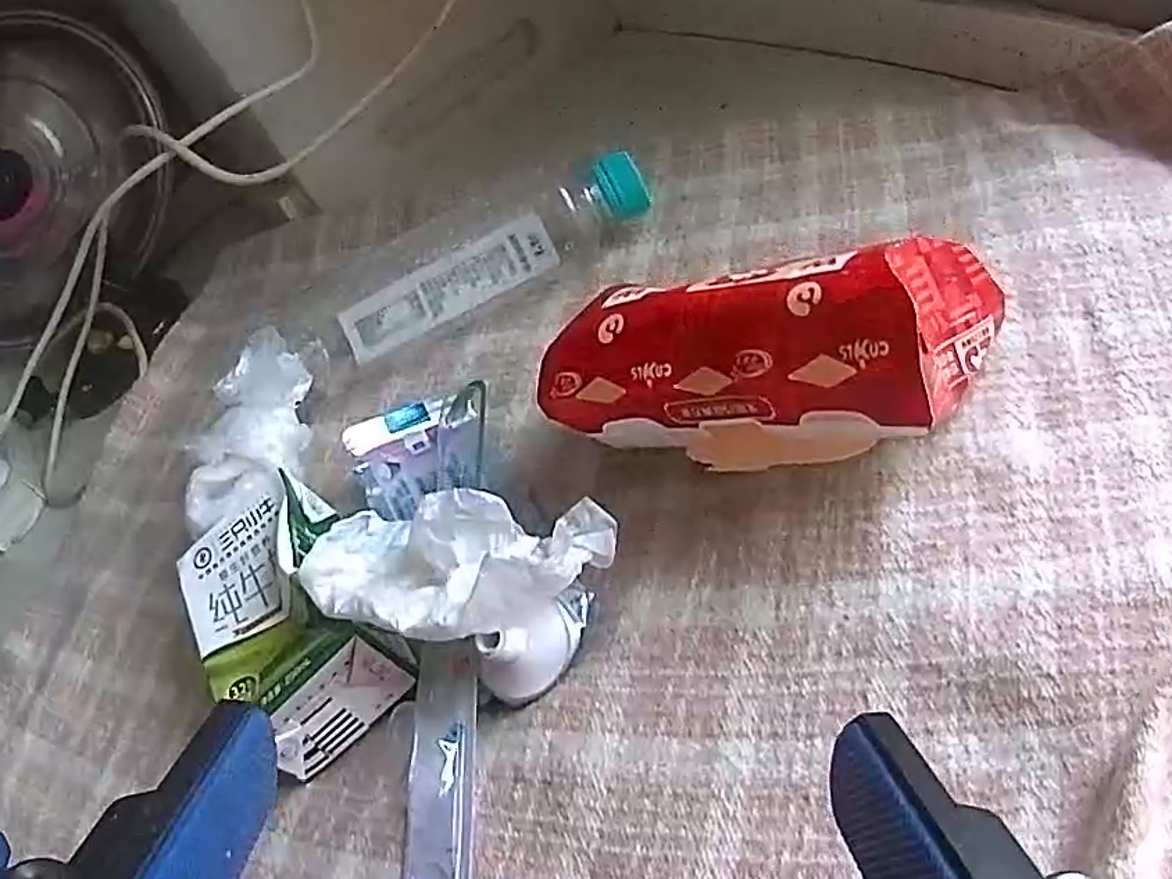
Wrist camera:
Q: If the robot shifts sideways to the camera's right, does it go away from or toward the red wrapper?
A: Toward.
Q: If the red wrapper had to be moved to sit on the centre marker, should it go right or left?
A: Left.
